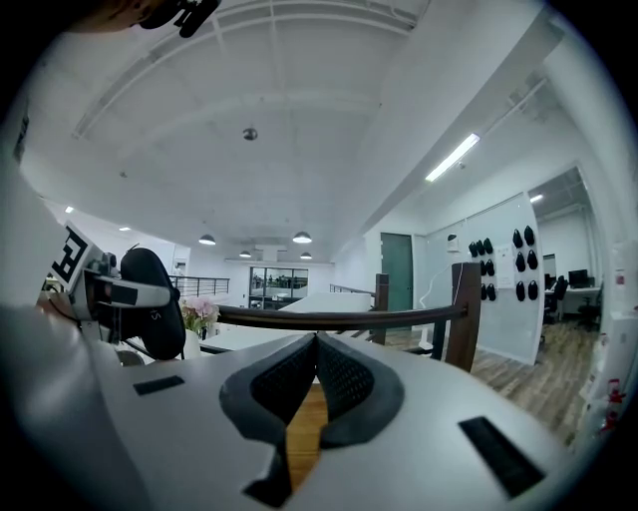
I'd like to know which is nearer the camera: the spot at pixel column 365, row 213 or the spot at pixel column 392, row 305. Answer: the spot at pixel column 365, row 213
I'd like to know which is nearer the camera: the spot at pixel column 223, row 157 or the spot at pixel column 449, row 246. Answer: the spot at pixel column 449, row 246
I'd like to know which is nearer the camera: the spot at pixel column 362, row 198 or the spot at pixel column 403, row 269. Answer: the spot at pixel column 362, row 198
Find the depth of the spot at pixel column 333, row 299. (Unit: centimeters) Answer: 205 cm
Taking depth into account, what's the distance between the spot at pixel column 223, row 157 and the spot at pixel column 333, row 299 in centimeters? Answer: 337 cm
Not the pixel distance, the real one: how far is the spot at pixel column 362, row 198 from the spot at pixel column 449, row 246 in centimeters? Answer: 197 cm
